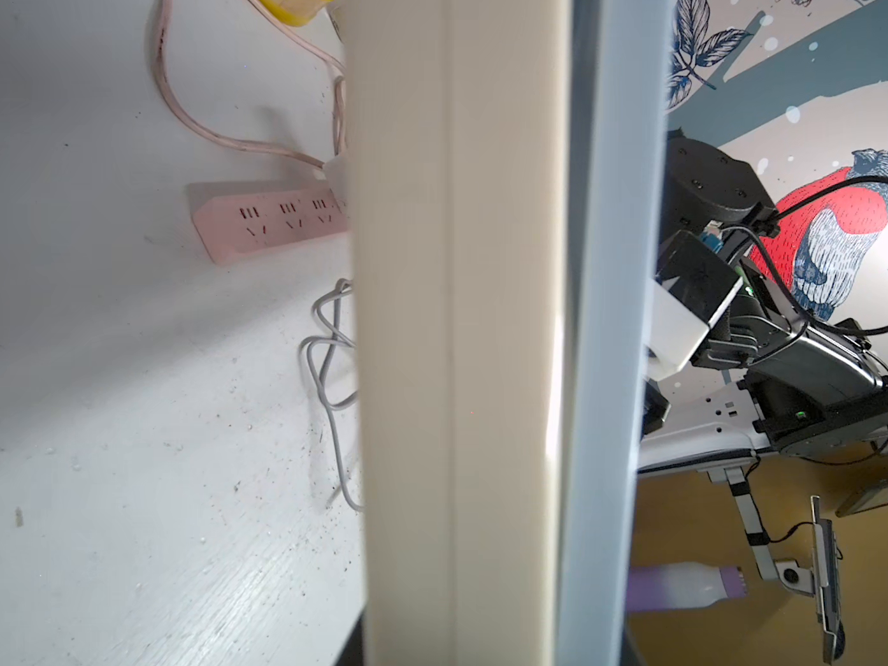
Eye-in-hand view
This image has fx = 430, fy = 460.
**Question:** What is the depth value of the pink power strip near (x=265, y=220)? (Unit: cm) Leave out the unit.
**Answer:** 35.4

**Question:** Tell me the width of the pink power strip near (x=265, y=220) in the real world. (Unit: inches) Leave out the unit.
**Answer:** 1.7

